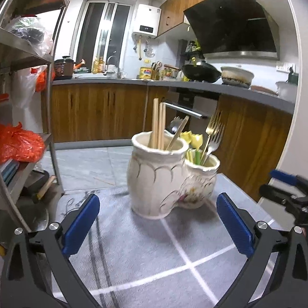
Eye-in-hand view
Q: Guess how far the cream ceramic double-pot utensil holder near (159, 180) is from the lens. Reply in plain English.
A: The cream ceramic double-pot utensil holder near (159, 180) has a depth from the camera of 19.4 cm.
Q: Depth of point (153, 189) from the viewer? Reply in plain English.
A: The estimated depth of point (153, 189) from the camera is 19.9 cm.
Q: Give the 3D distance separating point (38, 92) and the cream ceramic double-pot utensil holder near (159, 180). Reply in plain English.
A: As the crow flies, point (38, 92) to the cream ceramic double-pot utensil holder near (159, 180) is 145.4 cm.
Q: Tell me the distance from the viewpoint to point (215, 172). Reply in plain English.
A: The camera's distance to point (215, 172) comes out to 24.3 cm.
Q: How far is point (123, 34) from where the picture was taken? Reply in plain English.
A: Point (123, 34) lies at roughly 164.3 cm from the camera.
Q: I'm wondering how far point (215, 172) is from point (187, 236). Reply in plain English.
A: A string stretched from point (187, 236) to point (215, 172) would measure 12.3 cm.
